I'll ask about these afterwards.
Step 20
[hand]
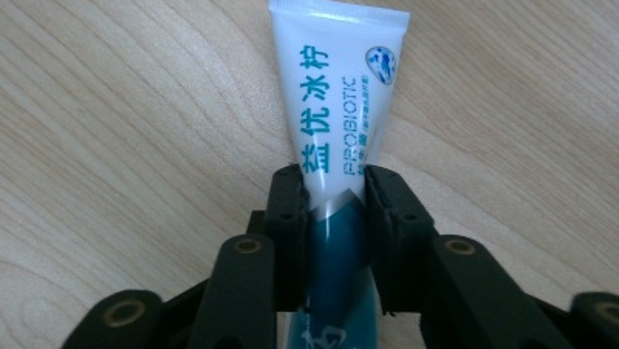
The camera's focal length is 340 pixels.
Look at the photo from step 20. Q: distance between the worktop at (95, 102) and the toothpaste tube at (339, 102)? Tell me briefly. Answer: Roughly 8.9 cm.
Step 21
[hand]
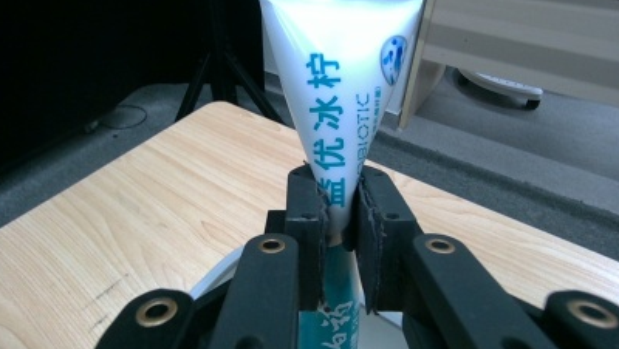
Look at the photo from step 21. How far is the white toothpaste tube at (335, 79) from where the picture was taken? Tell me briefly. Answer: Looks like 7.8 cm.
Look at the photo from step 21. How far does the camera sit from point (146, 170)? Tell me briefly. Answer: Estimated at 39.7 cm.
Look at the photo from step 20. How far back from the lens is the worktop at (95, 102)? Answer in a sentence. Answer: The depth is 11.6 cm.
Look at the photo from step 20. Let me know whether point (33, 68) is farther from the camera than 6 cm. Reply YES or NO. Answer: YES
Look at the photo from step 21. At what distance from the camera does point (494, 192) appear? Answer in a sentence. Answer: The camera is 118.6 cm from point (494, 192).
